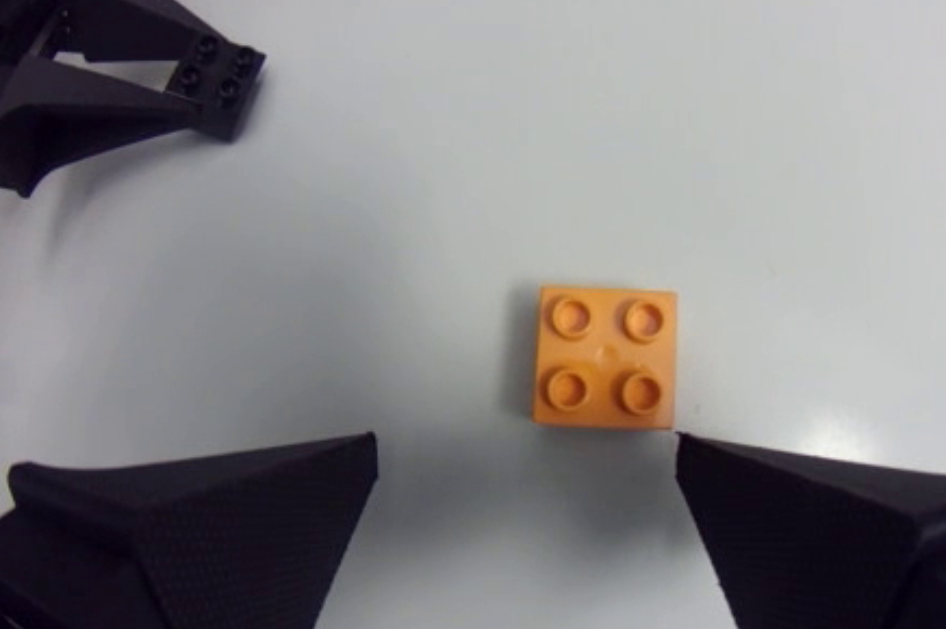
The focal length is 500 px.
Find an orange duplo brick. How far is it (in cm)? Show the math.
Location: (608, 330)
Endpoints: (602, 425), (609, 288)
Size in the image = sqrt((609 - 602)^2 + (425 - 288)^2) = 137 px
Real size: about 3.1 cm
Depth = focal length * real size / size in the image = 500 * 3.1 / 137 = 11.3 cm
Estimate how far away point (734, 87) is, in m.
0.139
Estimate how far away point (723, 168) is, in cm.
13.4
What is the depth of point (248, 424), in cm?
13.4
